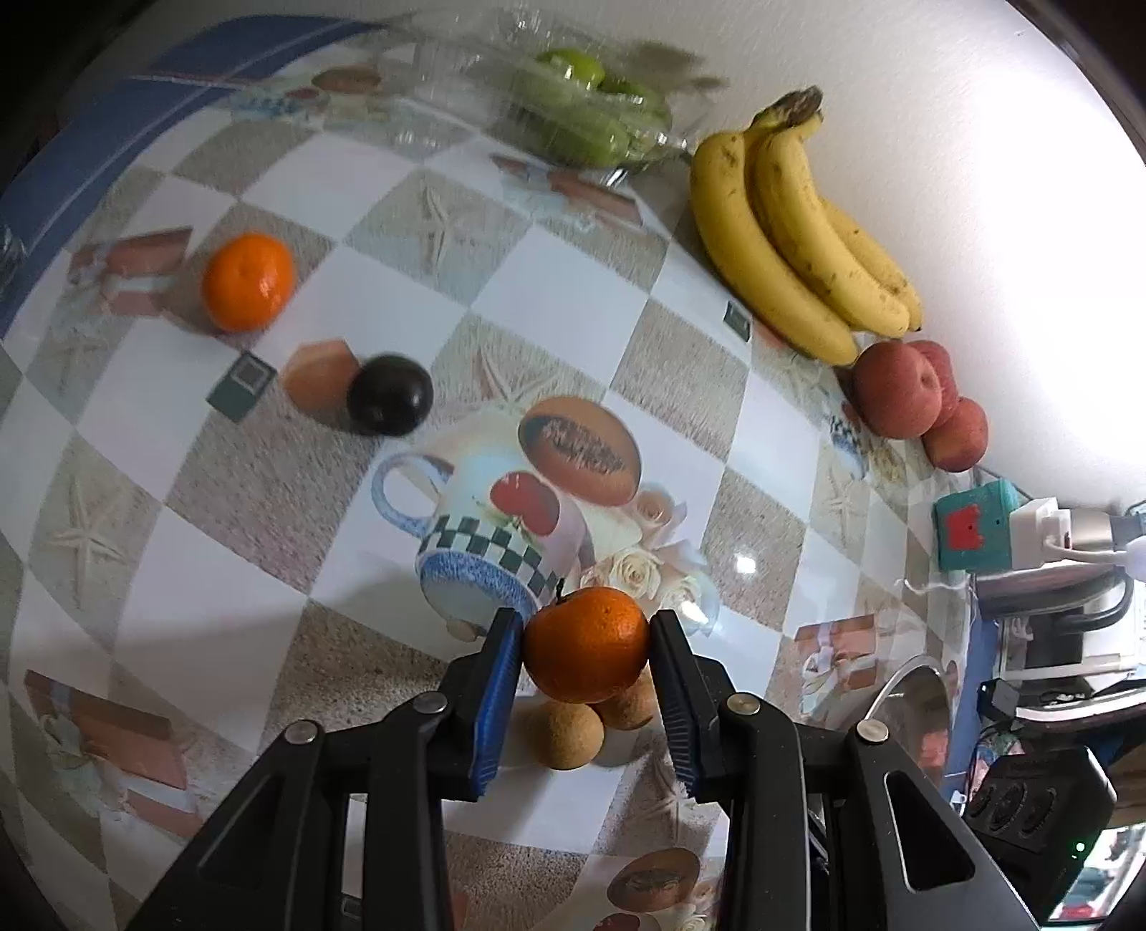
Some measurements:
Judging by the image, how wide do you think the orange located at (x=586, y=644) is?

approx. 3.3 cm

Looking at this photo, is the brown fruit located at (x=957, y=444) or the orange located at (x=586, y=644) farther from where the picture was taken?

the brown fruit

